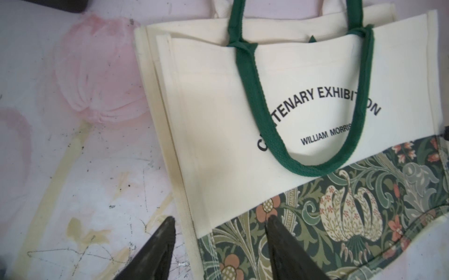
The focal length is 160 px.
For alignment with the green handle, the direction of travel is right.
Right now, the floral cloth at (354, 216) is 19.2 cm from the gripper tips.
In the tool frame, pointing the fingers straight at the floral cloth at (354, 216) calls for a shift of 16.1 cm to the right and 8.0 cm down.
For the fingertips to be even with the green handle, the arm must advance 10.7 cm.
